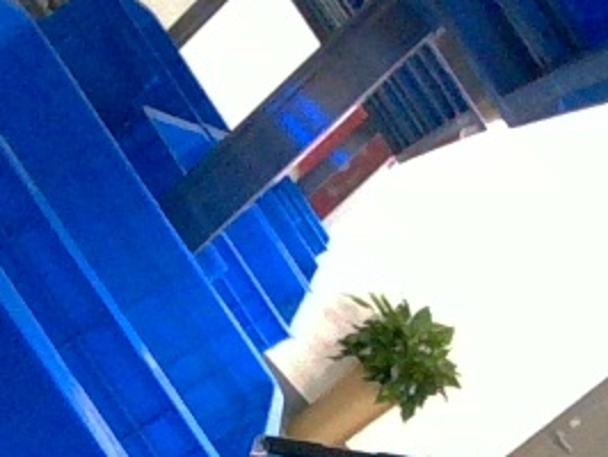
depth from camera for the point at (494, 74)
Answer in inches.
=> 36.9
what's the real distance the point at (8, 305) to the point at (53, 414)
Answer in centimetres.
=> 5.0
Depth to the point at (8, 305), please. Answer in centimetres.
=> 36.9
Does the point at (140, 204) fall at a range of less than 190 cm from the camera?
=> Yes
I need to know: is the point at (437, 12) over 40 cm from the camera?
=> Yes
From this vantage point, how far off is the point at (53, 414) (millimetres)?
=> 367
